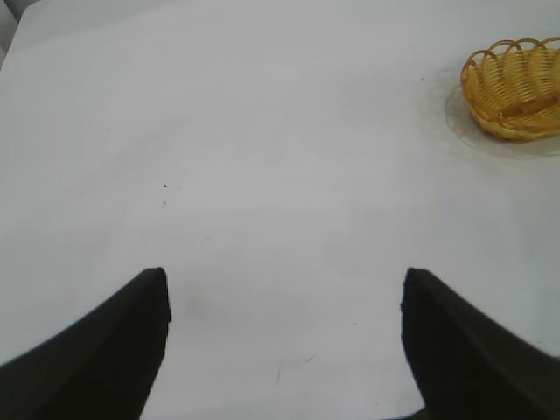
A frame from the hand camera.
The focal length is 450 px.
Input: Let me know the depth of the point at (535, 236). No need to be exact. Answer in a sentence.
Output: The distance between the lens and the point at (535, 236) is 0.39 meters.
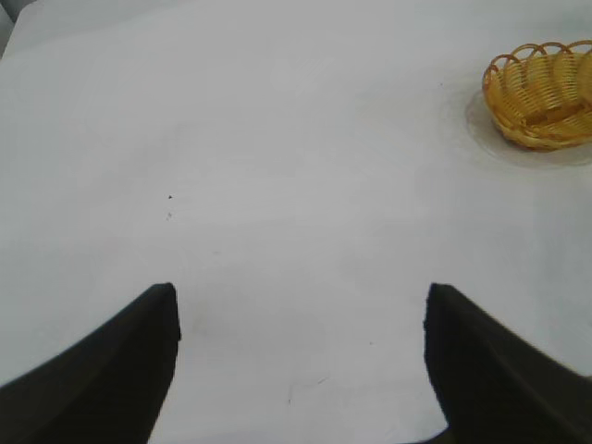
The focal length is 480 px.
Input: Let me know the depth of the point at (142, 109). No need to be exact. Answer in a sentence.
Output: The distance between the lens and the point at (142, 109) is 0.51 meters.
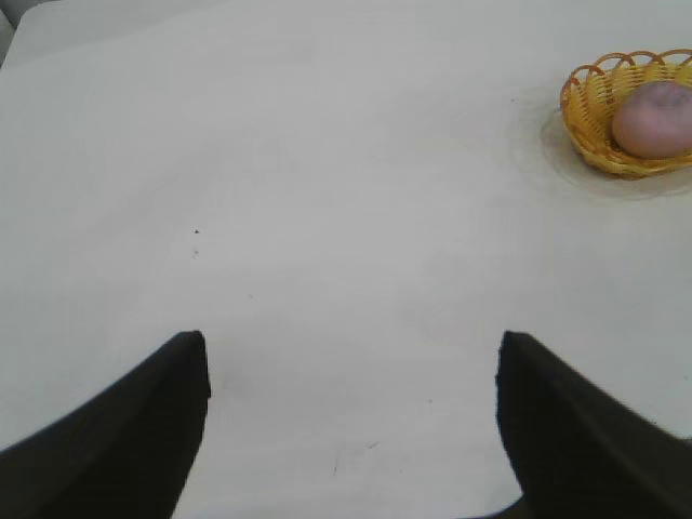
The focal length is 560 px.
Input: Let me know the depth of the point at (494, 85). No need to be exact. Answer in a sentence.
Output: The distance between the lens and the point at (494, 85) is 0.53 meters.
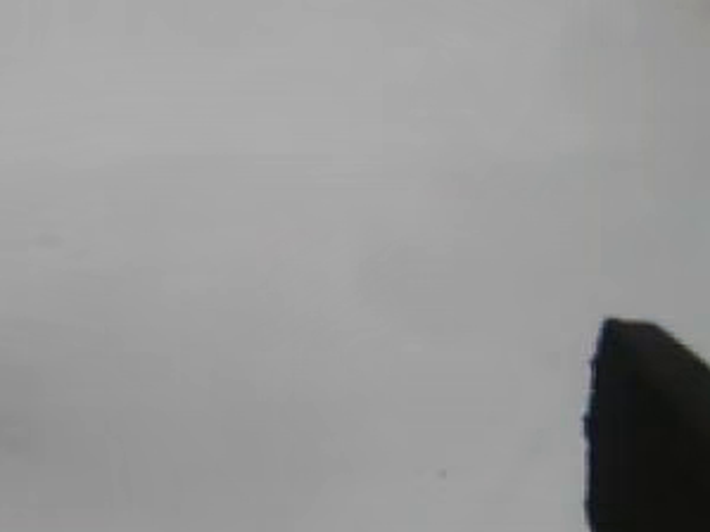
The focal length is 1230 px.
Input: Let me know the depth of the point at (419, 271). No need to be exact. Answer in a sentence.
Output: The distance between the lens and the point at (419, 271) is 0.40 meters.
